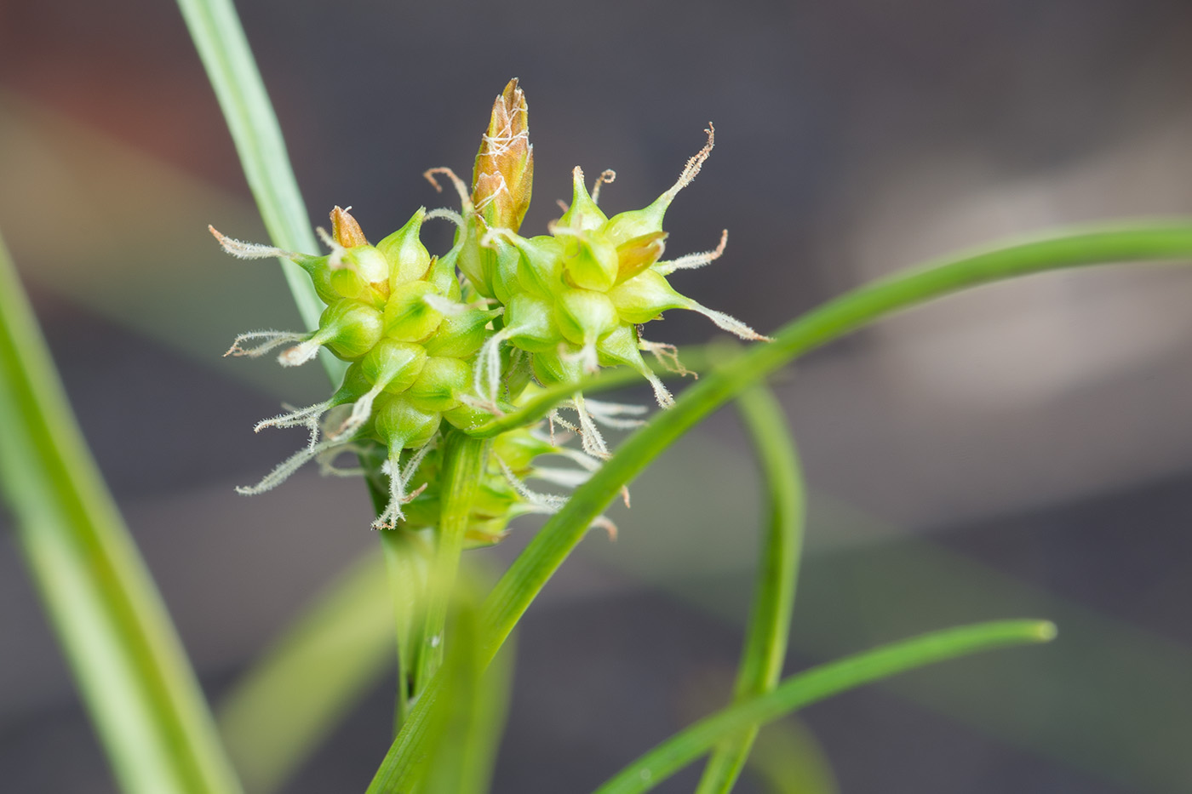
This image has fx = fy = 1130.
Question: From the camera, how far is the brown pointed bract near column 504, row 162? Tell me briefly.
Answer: The depth is 3 cm.

